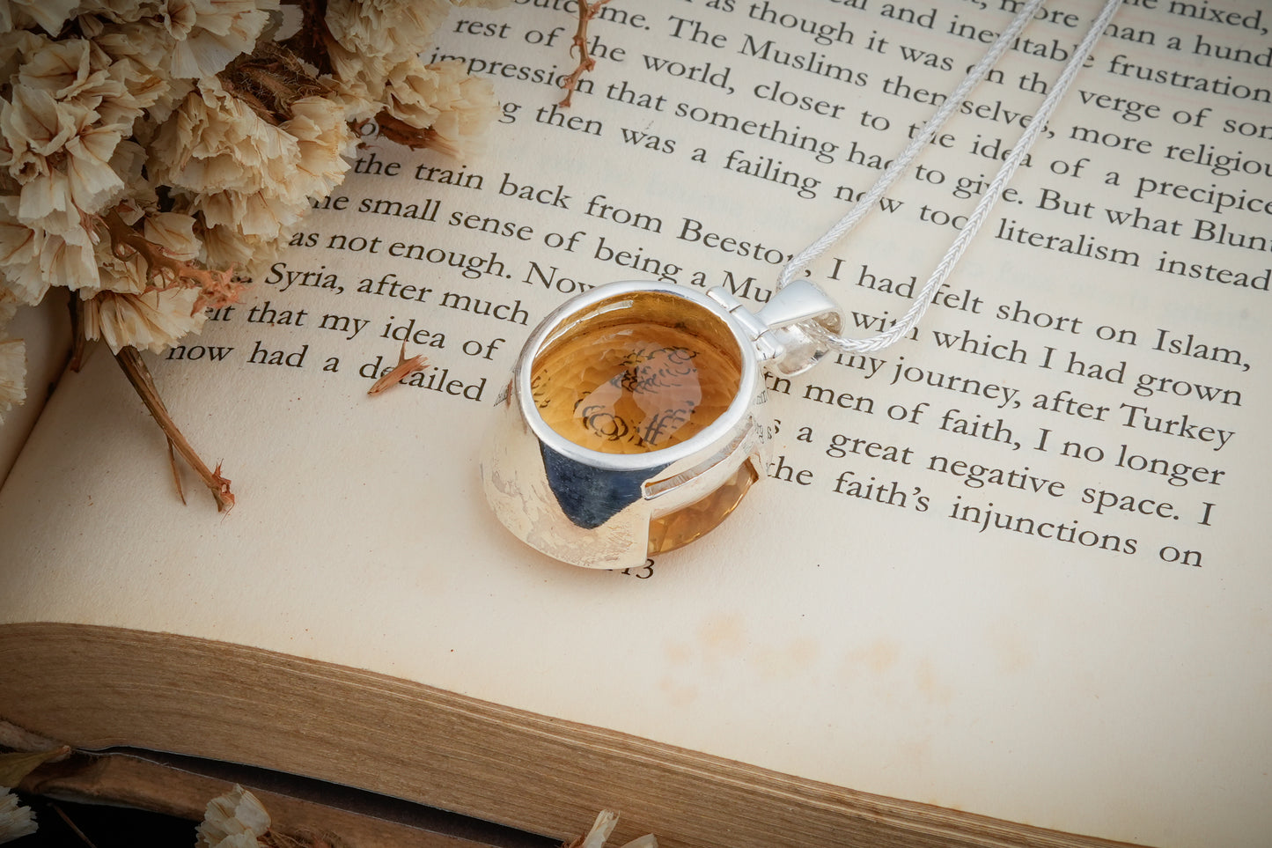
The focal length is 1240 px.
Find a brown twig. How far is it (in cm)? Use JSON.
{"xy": [171, 427], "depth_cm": 12.1}
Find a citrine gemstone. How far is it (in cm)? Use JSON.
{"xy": [645, 391], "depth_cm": 12.1}
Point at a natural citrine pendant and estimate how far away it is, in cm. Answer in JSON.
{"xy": [643, 416], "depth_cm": 12.1}
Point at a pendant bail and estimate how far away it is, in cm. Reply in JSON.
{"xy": [788, 325], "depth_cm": 12.2}
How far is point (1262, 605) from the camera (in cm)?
12.1
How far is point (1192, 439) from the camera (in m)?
0.130
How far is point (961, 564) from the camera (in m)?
0.123
